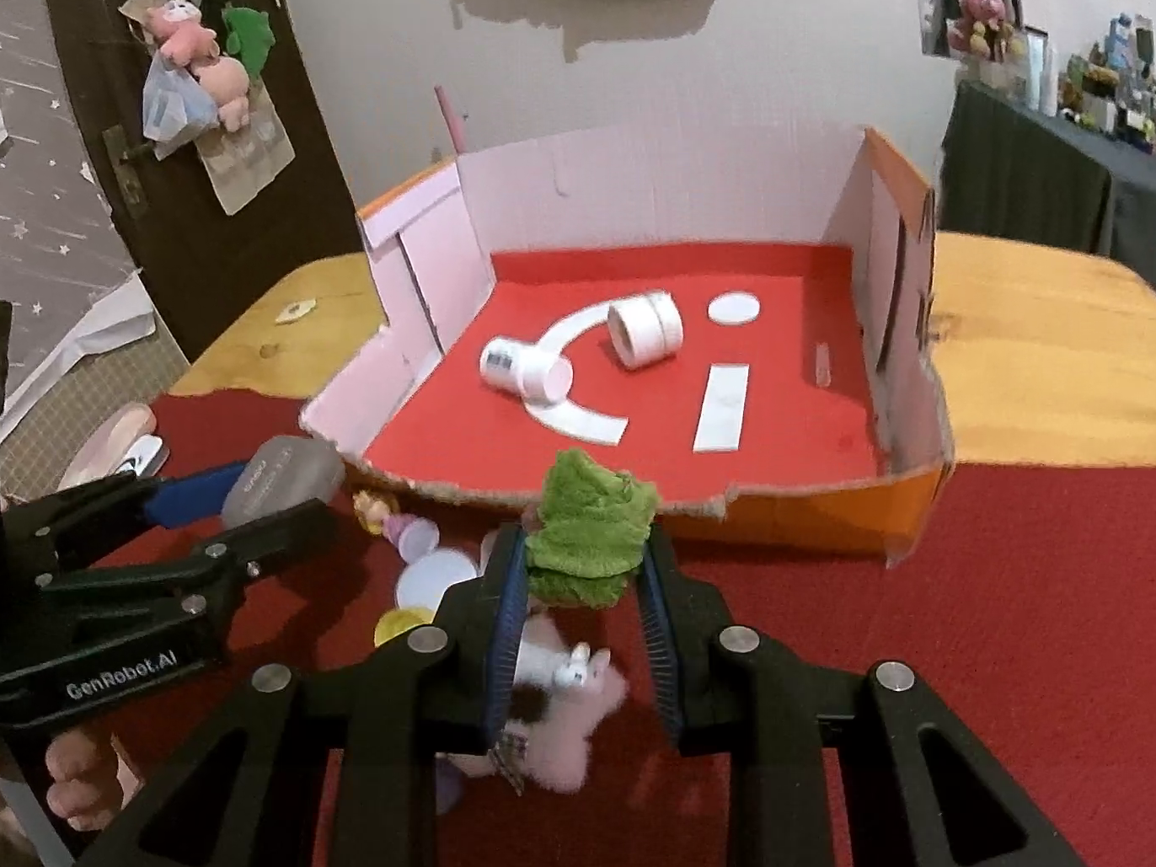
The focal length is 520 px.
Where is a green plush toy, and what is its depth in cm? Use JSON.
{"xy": [584, 555], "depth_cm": 10.8}
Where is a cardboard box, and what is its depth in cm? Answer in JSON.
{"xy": [809, 217], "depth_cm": 28.5}
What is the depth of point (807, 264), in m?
0.303
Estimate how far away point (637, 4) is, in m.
0.962
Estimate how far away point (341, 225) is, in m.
1.570
